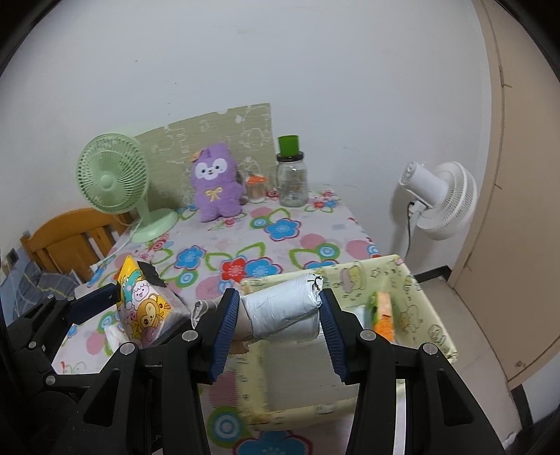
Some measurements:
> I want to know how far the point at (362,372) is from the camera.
6.1 centimetres
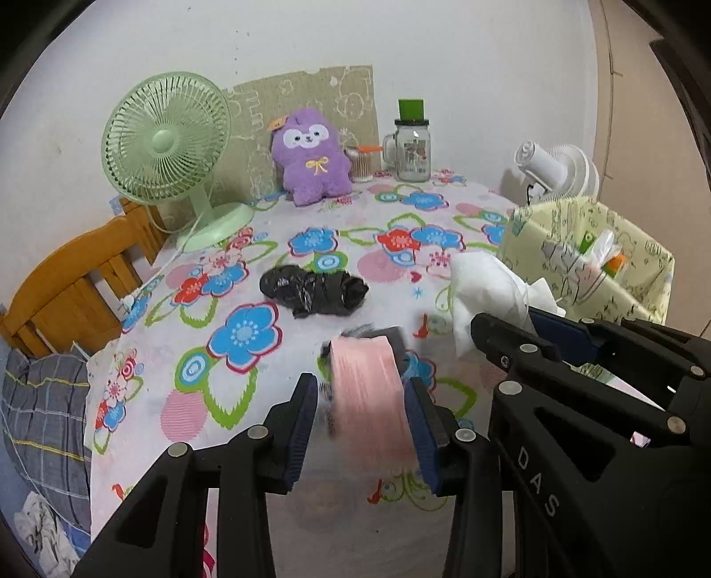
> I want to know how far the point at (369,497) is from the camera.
14.9 centimetres
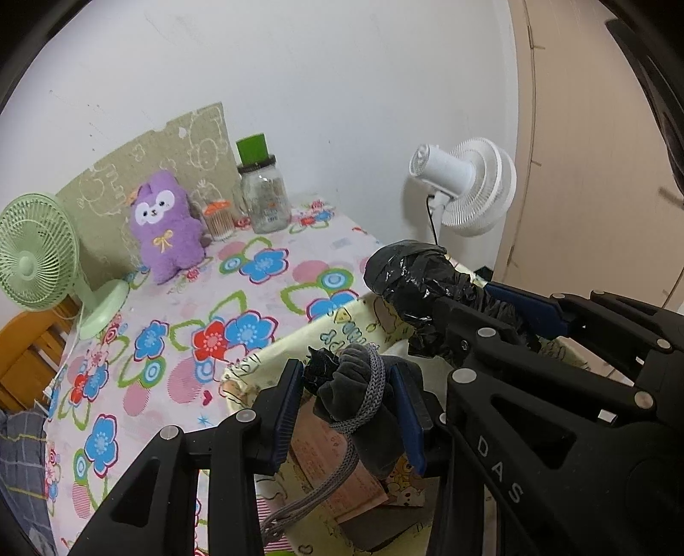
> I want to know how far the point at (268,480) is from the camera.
10.1 centimetres
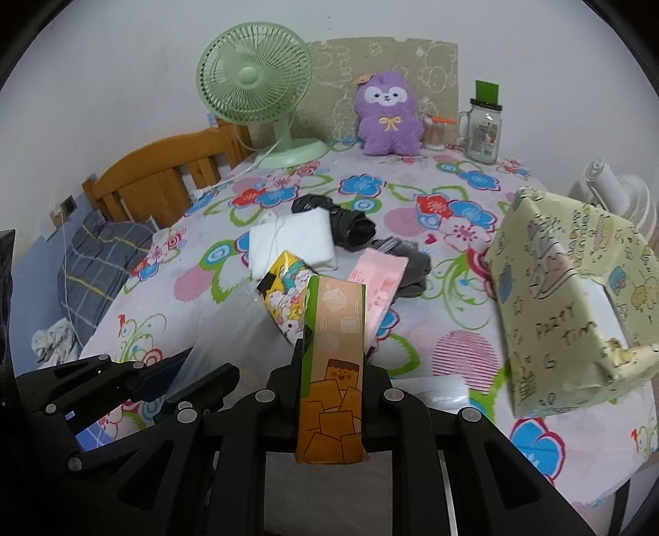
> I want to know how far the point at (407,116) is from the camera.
42.1 centimetres
